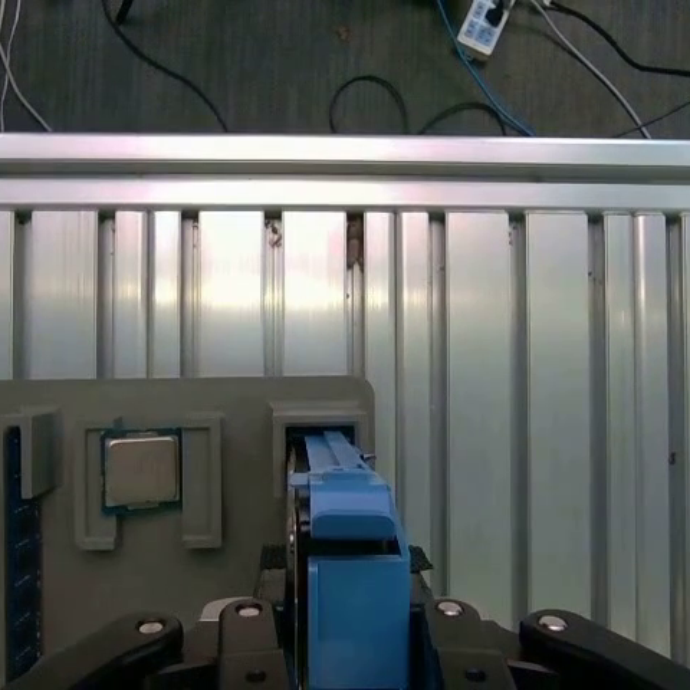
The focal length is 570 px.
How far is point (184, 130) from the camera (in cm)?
112.1
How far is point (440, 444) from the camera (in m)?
0.279
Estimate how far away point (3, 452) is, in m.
0.235
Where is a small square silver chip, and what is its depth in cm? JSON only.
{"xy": [141, 460], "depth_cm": 25.3}
